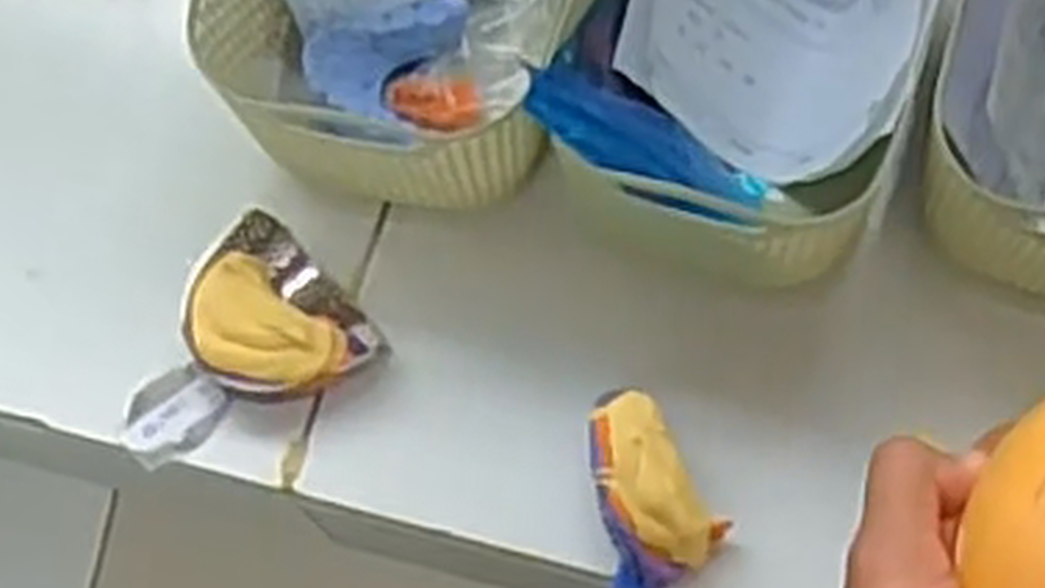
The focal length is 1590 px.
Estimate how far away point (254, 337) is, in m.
0.535
